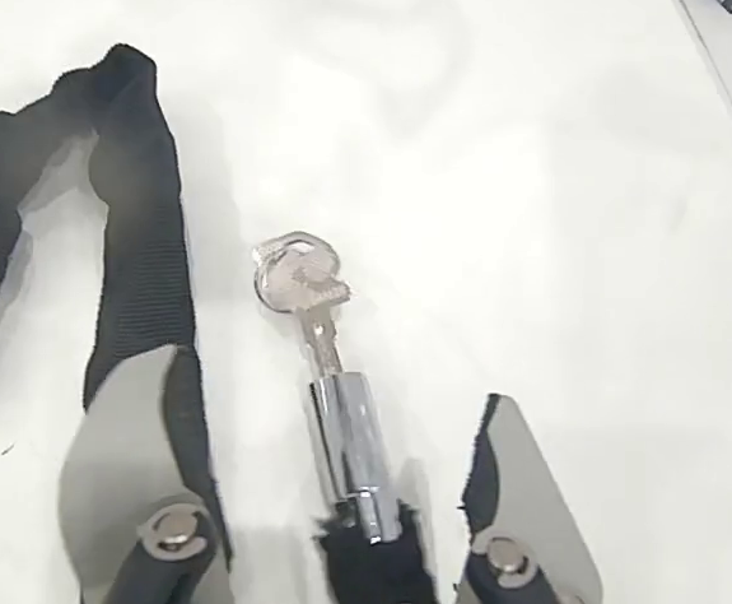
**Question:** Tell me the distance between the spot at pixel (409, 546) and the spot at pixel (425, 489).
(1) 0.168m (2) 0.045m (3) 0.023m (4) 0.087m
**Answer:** 3

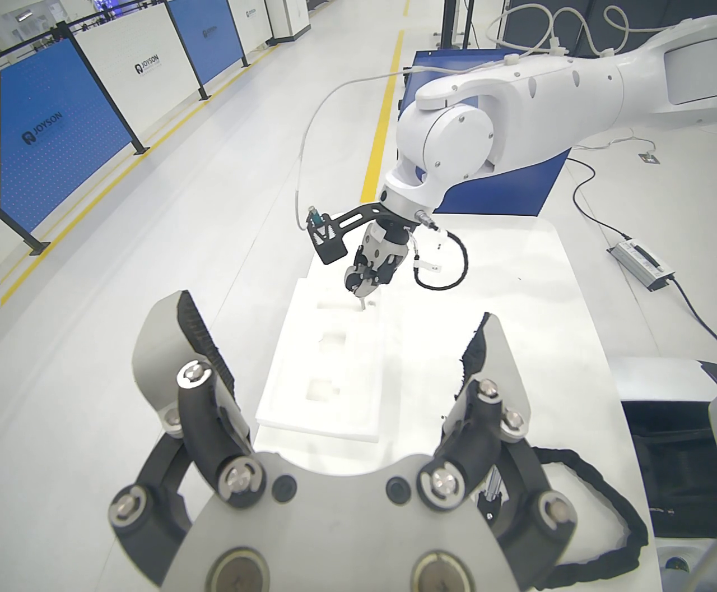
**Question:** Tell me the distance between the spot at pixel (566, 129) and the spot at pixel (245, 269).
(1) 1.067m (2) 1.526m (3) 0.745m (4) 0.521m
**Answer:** 2

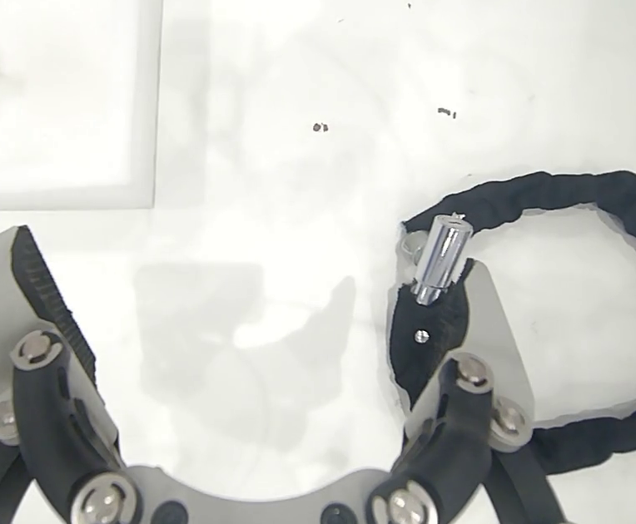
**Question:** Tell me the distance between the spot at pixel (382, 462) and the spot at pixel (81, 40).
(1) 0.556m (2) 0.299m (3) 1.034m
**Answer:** 2

